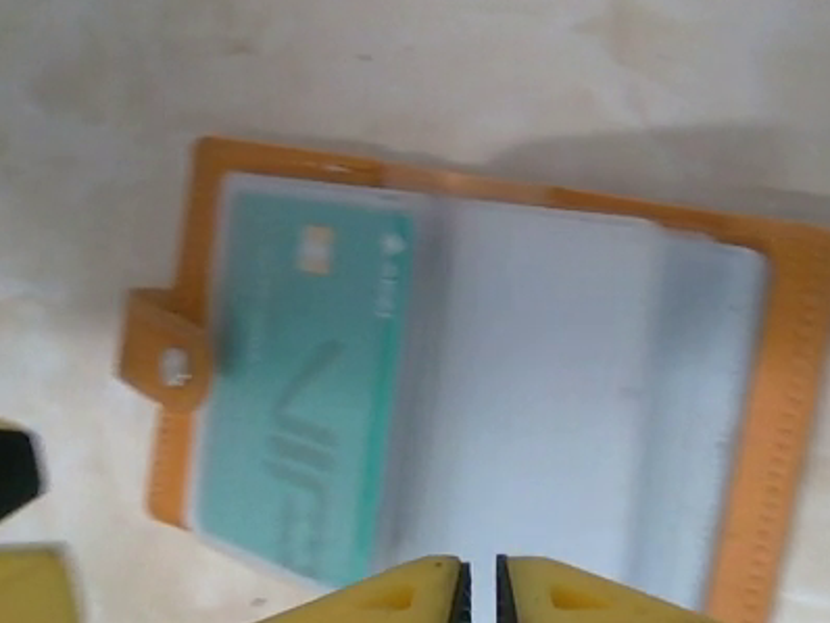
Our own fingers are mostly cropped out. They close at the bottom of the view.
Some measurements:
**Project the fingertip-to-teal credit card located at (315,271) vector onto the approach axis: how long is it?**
About 10.5 cm.

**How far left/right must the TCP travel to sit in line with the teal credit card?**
Left 3.8 cm.

